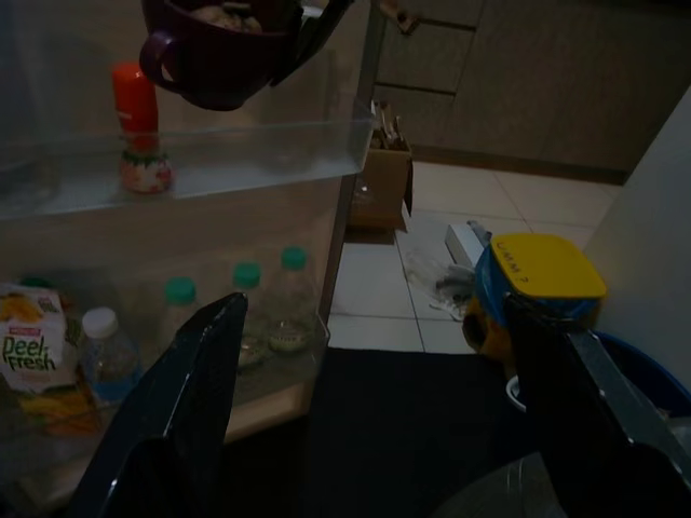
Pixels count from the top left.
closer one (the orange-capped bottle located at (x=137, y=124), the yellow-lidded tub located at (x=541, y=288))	The orange-capped bottle
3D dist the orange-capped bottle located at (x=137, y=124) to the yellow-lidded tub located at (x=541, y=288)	900 mm
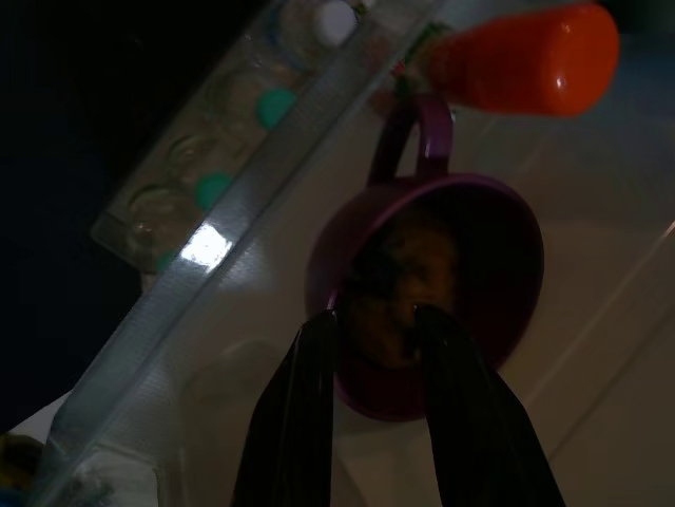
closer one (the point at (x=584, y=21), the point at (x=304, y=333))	The point at (x=304, y=333)
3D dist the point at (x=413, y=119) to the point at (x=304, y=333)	94 mm
